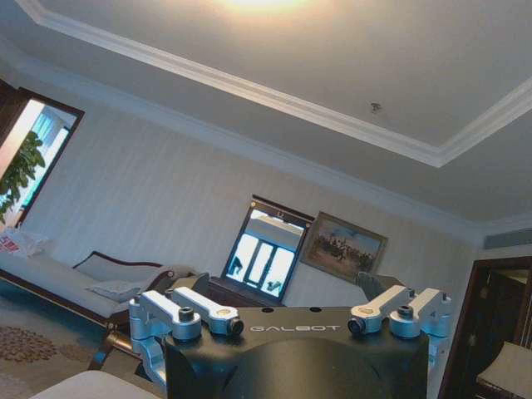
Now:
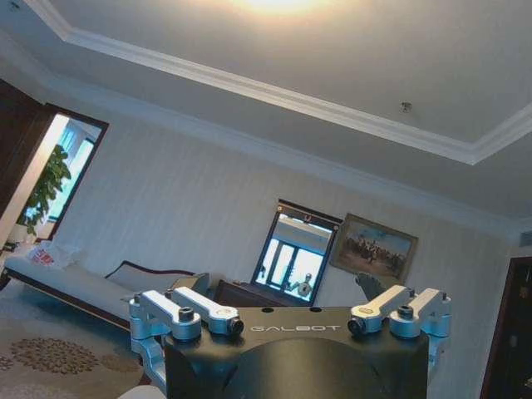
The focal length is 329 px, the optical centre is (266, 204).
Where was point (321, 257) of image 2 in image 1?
[292, 254]
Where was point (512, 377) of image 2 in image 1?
[468, 374]
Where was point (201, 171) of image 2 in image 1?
[176, 164]
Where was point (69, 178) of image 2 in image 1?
[43, 166]
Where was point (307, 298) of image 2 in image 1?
[276, 294]
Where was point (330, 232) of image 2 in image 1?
[302, 229]
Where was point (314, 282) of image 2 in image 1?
[284, 279]
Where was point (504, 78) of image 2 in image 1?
[464, 84]
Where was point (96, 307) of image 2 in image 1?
[60, 296]
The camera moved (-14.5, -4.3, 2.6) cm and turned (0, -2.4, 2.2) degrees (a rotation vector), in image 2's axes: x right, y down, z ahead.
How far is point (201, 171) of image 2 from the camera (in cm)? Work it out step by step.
Same point in image 1: (176, 164)
Lens distortion: small
Corrected for the turn = (176, 164) rotated by (0, 2.4, -2.2) degrees = (189, 168)
Parallax in x = 189 - 201 = -12 px
Pixels from centre = 189 - 266 = -77 px
Depth = (focal length * move right - pixels from centre * move ahead) / parallax = (329 * (-14.5) - (-77) * 2.6) / (-12) = (-4770.5 - (-200.2)) / (-12) = -4570.3 / (-12) = 380.9 cm
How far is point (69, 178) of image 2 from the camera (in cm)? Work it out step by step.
Same point in image 1: (43, 166)
Lens distortion: small
Corrected for the turn = (43, 166) rotated by (0, 2.4, -2.2) degrees = (61, 175)
Parallax in x = 61 - 69 = -8 px, too small to triangulate
Depth by eye ≈ 446.8 cm
